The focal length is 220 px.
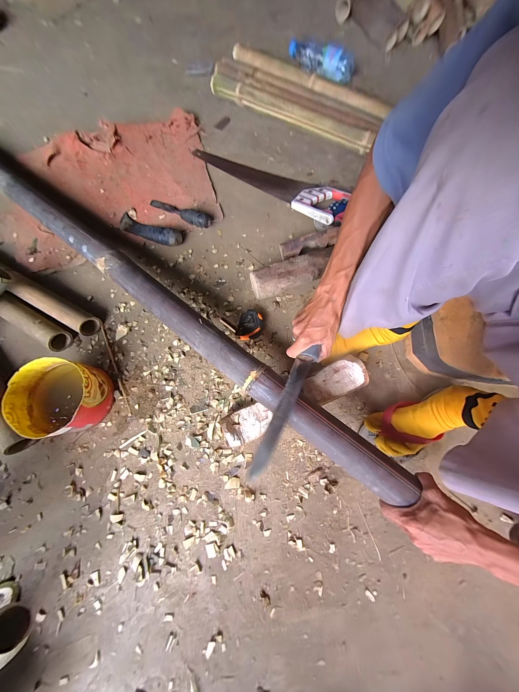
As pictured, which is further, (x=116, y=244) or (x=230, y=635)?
(x=116, y=244)

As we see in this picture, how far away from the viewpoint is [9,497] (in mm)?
453

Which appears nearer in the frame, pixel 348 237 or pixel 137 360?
pixel 348 237

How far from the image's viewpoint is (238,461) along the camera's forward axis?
1.532 feet

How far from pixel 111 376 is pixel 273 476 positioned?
1.412 ft

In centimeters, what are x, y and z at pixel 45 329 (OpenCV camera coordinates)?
(-47.7, -3.7, 49.5)

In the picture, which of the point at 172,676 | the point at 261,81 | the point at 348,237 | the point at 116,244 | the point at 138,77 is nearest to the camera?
the point at 348,237

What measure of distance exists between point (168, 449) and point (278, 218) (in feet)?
2.107

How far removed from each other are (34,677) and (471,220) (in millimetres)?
860

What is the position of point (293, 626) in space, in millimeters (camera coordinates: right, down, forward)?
(60, 494, 392)

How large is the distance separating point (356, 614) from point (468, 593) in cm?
21.0

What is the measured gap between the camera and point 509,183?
0.440 ft

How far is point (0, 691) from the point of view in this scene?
362mm

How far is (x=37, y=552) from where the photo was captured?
425 mm

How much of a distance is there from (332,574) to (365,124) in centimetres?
105.8

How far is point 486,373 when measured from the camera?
1.314ft

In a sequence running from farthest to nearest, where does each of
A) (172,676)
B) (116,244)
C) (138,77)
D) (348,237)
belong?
(138,77) → (116,244) → (172,676) → (348,237)

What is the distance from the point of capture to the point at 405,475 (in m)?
0.351

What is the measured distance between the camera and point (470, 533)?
0.283m

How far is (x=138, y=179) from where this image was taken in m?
0.664

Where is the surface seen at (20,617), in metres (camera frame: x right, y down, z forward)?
(-0.335, 0.380, 0.312)

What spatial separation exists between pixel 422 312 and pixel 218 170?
685mm

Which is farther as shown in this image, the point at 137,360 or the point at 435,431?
the point at 137,360
